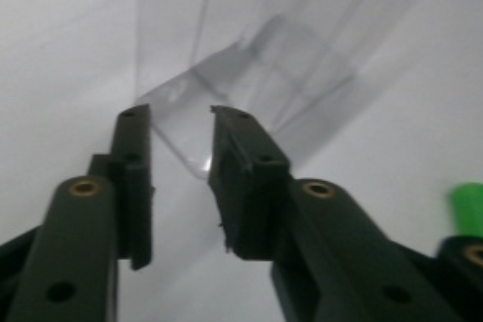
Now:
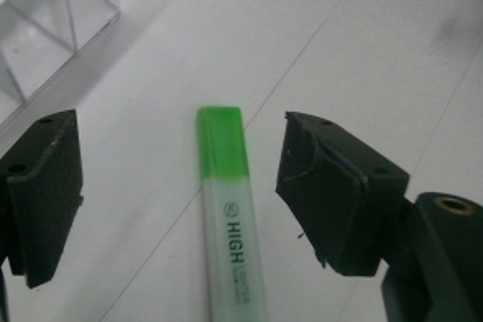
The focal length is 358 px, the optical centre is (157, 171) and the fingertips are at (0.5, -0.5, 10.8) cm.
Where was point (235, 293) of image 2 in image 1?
out of view
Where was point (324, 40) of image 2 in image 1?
out of view
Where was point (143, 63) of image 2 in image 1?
[384, 125]
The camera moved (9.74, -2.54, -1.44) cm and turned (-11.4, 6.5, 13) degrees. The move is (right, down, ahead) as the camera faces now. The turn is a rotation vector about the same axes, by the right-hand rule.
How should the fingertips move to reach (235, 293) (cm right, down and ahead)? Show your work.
In image 1: out of view, so can't triangulate
Depth ~ 16.1 cm
Right of the camera = (x - centre x) * depth / focal length = (235 - 157) * 16.1 / 358 = 3.5 cm
Down from the camera = (y - centre y) * depth / focal length = (293 - 171) * 16.1 / 358 = 5.5 cm
Offset = (right, down, depth) - fingertips = (3.5, 5.5, 16.1) - (0.5, -0.5, 10.8) = (3.0, 6.0, 5.3) cm
Between the fingers? no
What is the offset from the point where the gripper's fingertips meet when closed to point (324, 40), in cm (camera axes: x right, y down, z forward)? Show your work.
In image 1: out of view, so can't triangulate
Depth ~ 22.9 cm
Right of the camera ~ 10.8 cm
Down from the camera ~ -8.5 cm
Offset = (right, down, depth) - fingertips = (10.8, -8.5, 22.9) - (0.5, -0.5, 10.8) = (10.3, -8.0, 12.1) cm
Between the fingers? no
